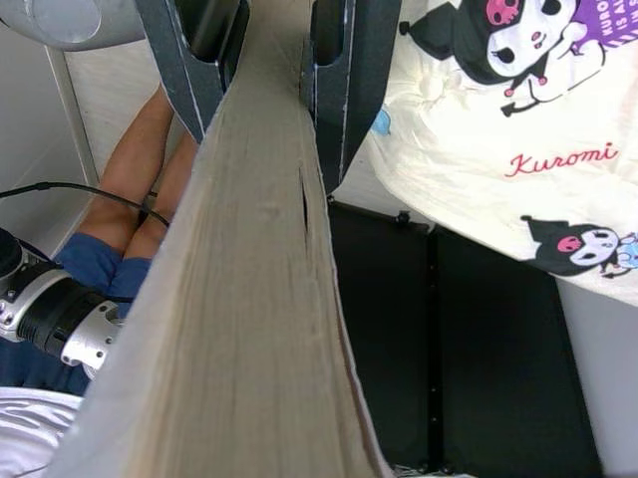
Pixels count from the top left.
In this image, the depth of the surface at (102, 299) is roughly 35.3 centimeters.
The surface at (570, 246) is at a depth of 63.5 centimeters.
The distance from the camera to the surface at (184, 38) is 6.2 centimeters.
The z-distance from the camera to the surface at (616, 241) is 61.2 centimeters.
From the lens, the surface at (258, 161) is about 6.0 centimeters away.
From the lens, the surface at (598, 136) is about 51.0 centimeters away.
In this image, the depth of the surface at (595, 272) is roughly 65.1 centimeters.
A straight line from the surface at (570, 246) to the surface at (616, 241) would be 6.0 centimeters long.
